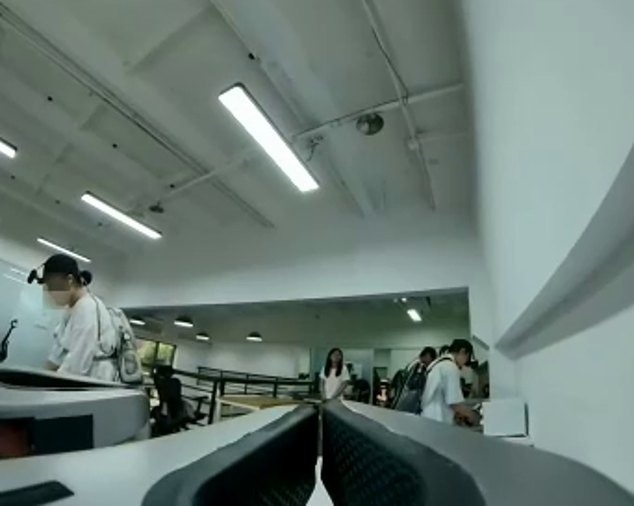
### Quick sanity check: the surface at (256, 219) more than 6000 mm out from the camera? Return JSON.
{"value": false}

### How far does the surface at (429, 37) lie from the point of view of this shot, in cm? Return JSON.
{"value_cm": 148.2}

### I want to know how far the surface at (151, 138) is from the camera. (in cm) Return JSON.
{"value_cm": 293.7}

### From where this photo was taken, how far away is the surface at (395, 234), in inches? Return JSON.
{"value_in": 128.3}

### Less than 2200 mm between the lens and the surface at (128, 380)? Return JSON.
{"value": true}

